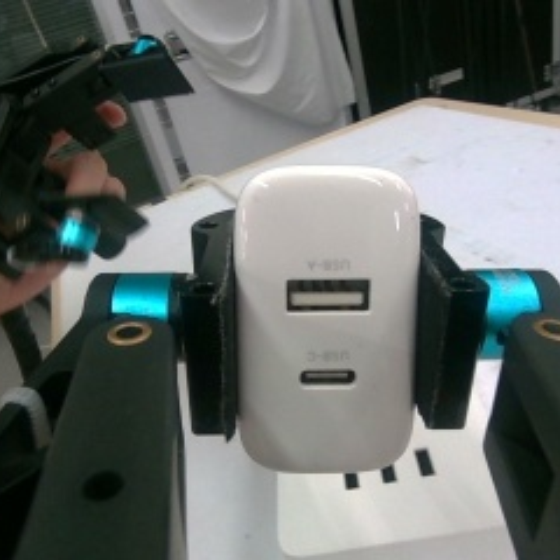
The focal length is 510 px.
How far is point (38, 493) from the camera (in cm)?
5.0
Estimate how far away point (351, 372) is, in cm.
9.6
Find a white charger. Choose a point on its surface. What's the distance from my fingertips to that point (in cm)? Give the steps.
Where the fingertips would meet: pixel (312, 308), depth ≈ 11.2 cm
White charger: pixel (327, 316), depth ≈ 9.5 cm
Forward = object depth - fingertip depth = 9.5 - 11.2 = -1.7 cm
Right of the fingertips ≈ 0.1 cm
Down from the fingertips ≈ 0.0 cm
Total distance = √(forward² + right² + down²) = √((-1.7)² + 0.1² + 0.0²) = 1.7 cm
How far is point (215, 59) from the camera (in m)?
1.749
